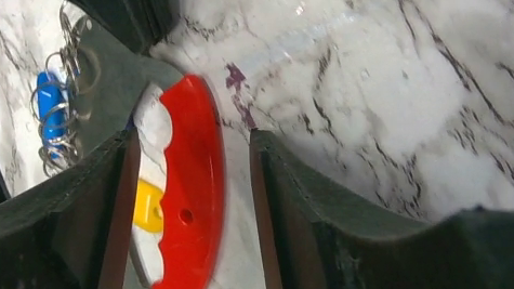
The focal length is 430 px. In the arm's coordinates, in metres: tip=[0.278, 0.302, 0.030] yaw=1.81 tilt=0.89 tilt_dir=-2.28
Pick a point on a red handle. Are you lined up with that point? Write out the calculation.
Red handle: at (193, 196)
Spot straight below the gripper: (219, 129)
Gap right in the picture ≈ -0.011 m
Gap up in the picture ≈ -0.029 m
Picture right, in the arm's axes = (cos(yaw), sin(yaw)) = (cos(1.81), sin(1.81)) = (-0.237, 0.972)
Picture up, in the arm's axes = (-sin(yaw), cos(yaw)) = (-0.972, -0.237)
Move = gap right · picture right + gap up · picture up = -0.011 · (-0.237, 0.972) + (-0.029) · (-0.972, -0.237) = (0.031, -0.004) m
Goal = tip + move = (0.278, 0.302) + (0.031, -0.004) = (0.309, 0.298) m
Distance to move = √(0.031² + (-0.004)²) = 0.031 m
Lined up (within 0.02 m)? 0.031 ≥ 0.02, so no
